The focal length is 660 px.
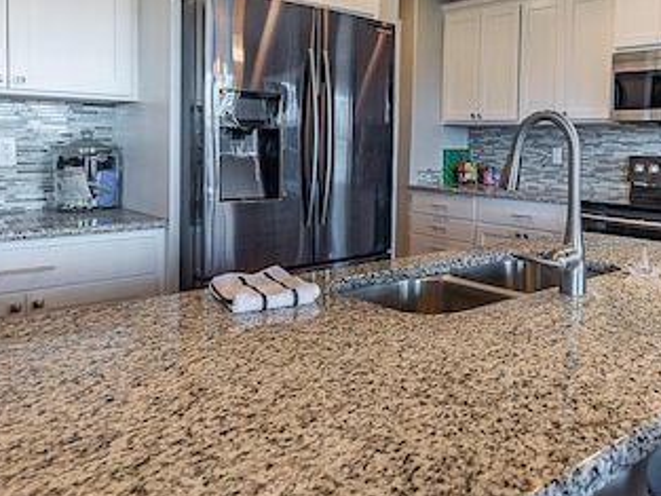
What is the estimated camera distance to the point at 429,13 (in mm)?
4623

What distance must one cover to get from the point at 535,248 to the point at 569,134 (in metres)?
0.61

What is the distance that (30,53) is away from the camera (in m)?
2.67

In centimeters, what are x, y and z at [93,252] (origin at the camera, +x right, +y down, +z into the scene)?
(-83, 0, 258)

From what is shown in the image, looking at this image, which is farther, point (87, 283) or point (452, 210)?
point (452, 210)

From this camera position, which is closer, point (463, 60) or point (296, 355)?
point (296, 355)

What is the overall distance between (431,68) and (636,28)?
5.48 feet

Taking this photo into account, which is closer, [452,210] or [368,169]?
[368,169]

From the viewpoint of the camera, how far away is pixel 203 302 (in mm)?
1356

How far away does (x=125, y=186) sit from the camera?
3029mm

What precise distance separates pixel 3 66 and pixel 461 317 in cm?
217

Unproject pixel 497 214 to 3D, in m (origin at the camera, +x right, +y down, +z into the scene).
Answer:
(1.04, -0.21, 3.93)

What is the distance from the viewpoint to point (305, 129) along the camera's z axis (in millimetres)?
2745

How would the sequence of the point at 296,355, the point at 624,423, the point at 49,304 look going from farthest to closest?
1. the point at 49,304
2. the point at 296,355
3. the point at 624,423

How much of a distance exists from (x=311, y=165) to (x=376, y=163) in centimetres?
37

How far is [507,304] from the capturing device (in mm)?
1281

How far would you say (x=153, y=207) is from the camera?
2.79 metres

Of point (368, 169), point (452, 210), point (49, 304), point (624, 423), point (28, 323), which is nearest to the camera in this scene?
point (624, 423)

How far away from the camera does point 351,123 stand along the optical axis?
289 cm

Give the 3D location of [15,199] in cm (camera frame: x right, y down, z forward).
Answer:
(-127, -22, 299)

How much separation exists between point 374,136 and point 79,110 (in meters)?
1.29

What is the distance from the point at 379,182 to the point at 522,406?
229 centimetres

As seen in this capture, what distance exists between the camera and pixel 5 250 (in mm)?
2434
